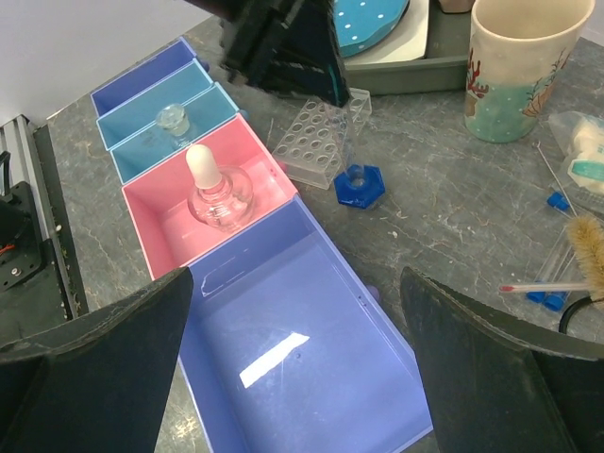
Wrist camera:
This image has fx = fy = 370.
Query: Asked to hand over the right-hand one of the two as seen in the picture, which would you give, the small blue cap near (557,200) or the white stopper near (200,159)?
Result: The small blue cap.
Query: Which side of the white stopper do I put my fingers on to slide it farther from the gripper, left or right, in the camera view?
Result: Right.
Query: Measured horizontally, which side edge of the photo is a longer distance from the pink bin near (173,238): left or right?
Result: Right.
